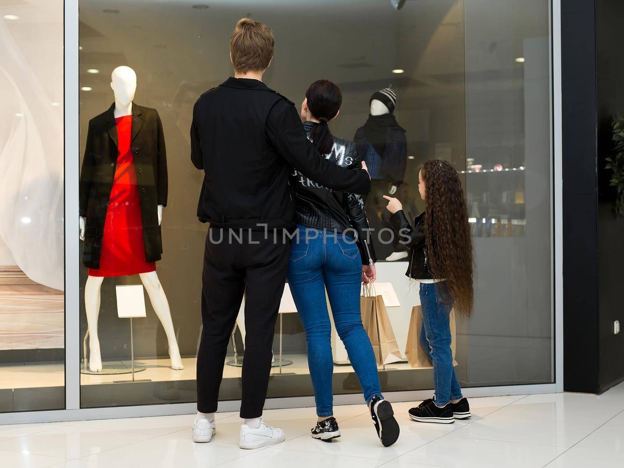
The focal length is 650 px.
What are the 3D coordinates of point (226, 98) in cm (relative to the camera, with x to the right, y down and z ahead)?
(-34, -54, 260)

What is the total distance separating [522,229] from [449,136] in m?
0.72

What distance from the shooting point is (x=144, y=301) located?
341 centimetres

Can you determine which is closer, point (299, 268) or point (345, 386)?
point (299, 268)

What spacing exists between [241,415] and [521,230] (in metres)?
2.17

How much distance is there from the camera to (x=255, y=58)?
8.62ft

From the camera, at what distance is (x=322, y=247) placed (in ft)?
8.80

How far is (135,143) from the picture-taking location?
3386 millimetres

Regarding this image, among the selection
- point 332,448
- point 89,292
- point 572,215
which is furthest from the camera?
point 572,215

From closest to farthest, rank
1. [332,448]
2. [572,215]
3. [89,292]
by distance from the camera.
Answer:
[332,448] → [89,292] → [572,215]

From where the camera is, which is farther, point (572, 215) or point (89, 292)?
point (572, 215)

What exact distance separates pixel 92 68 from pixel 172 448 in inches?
75.7

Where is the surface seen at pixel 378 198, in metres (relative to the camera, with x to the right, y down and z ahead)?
(0.39, -0.21, 3.83)

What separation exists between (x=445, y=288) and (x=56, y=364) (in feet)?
6.38

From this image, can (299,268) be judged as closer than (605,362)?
Yes

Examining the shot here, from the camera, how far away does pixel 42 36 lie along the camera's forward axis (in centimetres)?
329

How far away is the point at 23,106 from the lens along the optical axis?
129 inches

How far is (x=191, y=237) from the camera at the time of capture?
350 centimetres

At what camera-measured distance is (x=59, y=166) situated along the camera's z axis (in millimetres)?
3290

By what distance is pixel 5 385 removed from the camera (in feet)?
10.4

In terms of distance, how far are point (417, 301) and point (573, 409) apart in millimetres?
1002

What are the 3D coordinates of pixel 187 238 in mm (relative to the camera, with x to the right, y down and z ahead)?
(-668, 26, 3493)

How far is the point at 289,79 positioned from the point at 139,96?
2.84 ft
